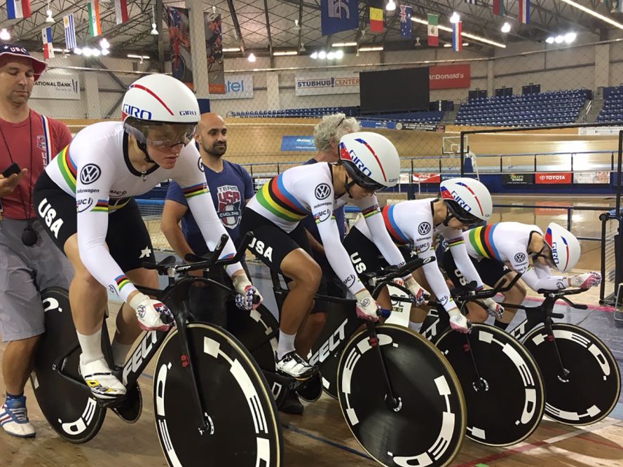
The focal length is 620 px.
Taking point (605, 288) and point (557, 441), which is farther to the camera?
point (605, 288)

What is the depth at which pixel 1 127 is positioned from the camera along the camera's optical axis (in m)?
2.54

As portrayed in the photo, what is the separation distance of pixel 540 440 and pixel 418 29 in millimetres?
30740

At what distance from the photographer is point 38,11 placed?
25.0m

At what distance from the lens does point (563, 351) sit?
319cm

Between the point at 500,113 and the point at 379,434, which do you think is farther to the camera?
the point at 500,113

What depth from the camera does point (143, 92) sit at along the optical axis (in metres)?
1.79

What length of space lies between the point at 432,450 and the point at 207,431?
91 centimetres

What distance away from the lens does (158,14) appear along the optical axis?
62.7 feet

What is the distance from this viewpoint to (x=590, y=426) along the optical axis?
10.3 feet

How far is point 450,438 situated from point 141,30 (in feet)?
104

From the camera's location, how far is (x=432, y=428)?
2.34 m

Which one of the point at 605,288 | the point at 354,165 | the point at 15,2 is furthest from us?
the point at 15,2

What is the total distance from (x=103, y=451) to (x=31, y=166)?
1.25 m

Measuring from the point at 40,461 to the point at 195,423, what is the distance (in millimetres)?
993

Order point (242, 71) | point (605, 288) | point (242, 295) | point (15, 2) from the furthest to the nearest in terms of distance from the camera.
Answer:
point (242, 71), point (15, 2), point (605, 288), point (242, 295)

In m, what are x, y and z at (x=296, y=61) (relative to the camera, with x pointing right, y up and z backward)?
(-0.82, 9.09, -32.99)

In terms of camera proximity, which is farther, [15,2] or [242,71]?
[242,71]

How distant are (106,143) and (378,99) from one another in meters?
26.9

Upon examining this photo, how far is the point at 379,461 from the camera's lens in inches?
97.7

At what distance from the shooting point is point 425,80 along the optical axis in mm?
27310

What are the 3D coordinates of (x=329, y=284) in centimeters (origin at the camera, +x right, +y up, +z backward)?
(9, -25, -307)

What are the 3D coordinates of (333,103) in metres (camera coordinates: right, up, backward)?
(1.13, 6.55, -31.63)
